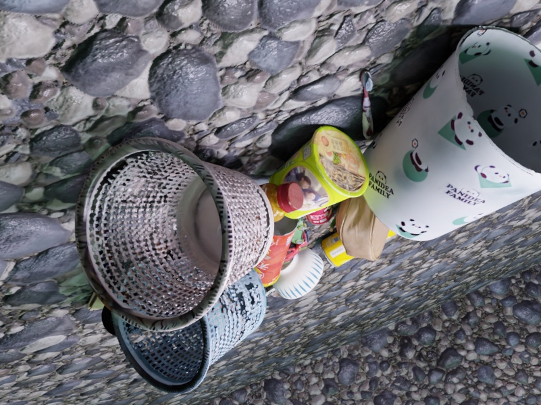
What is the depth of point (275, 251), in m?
1.099
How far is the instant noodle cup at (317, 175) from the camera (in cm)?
91.6
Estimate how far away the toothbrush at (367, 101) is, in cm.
87.3
